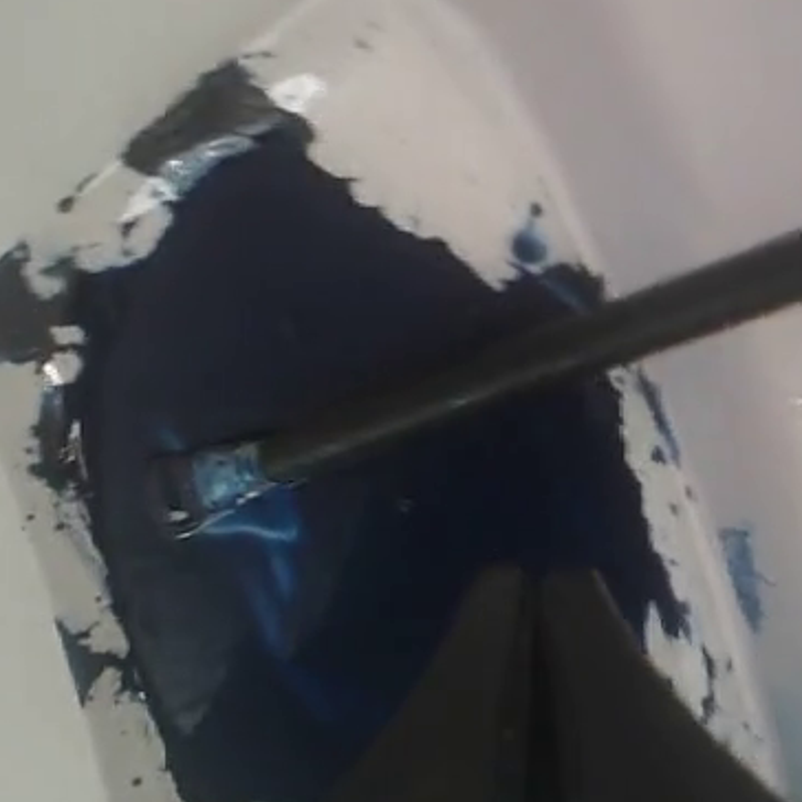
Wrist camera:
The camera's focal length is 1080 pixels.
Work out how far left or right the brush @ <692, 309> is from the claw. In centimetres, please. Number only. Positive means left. -3.3
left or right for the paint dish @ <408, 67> left
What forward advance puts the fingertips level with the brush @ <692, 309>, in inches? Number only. 3.8
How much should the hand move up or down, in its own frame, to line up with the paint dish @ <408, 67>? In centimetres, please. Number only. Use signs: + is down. -5.2
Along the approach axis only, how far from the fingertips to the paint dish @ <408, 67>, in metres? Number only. 0.128
